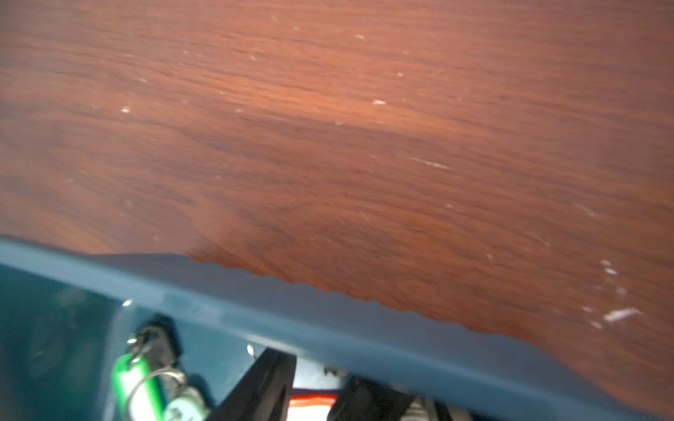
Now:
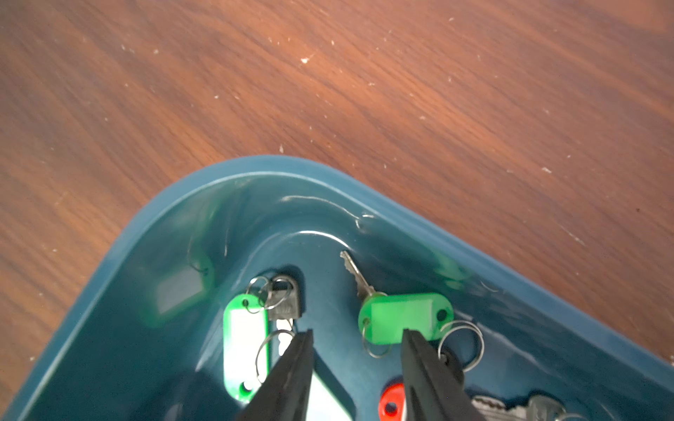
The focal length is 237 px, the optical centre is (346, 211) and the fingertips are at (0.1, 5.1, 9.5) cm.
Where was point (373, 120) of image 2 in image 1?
[196, 136]
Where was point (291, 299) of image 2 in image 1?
[159, 346]
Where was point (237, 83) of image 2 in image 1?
[80, 159]
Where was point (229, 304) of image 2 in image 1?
[115, 366]
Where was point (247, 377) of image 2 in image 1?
out of view
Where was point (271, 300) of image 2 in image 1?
[139, 353]
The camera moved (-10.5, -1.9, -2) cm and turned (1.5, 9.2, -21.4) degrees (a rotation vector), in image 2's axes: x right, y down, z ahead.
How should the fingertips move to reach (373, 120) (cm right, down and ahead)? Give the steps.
Match in image 1: (196, 136)
Lens distortion: small
With the camera's turn undone = (196, 136) rotated by (-1.5, -9.2, 21.4) degrees = (182, 73)
Disparity in x = 182 − 373 = -191 px
Pixels from centre = 182 − 346 = -164 px
Depth = (focal length × move right − pixels from centre × move ahead) ÷ disparity = (237 × (-10.5) − (-164) × (-2)) ÷ (-191) = (-2488.5 − 328) ÷ (-191) = -2816.5 ÷ (-191) = 14.7 cm
Right of the camera ≈ 1.7 cm
Down from the camera ≈ -5.3 cm
From the fingertips = (right, down, depth) − fingertips = (1.7, -5.3, 14.7) − (0.1, 5.1, 9.5) = (1.6, -10.4, 5.2) cm
Is that point where the fingertips would close? no
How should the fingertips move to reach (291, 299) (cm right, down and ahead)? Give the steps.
Match in image 1: (159, 346)
Lens distortion: small
With the camera's turn undone = (159, 346) rotated by (-1.5, -9.2, 21.4) degrees = (37, 278)
Disparity in x = 37 − 291 = -254 px
Pixels from centre = 37 − 346 = -309 px
Depth = (focal length × move right − pixels from centre × move ahead) ÷ disparity = (237 × (-10.5) − (-309) × (-2)) ÷ (-254) = (-2488.5 − 618) ÷ (-254) = -3106.5 ÷ (-254) = 12.2 cm
Right of the camera ≈ -2.8 cm
Down from the camera ≈ 4.2 cm
From the fingertips = (right, down, depth) − fingertips = (-2.8, 4.2, 12.2) − (0.1, 5.1, 9.5) = (-2.9, -0.9, 2.7) cm
Is that point where the fingertips would close? no
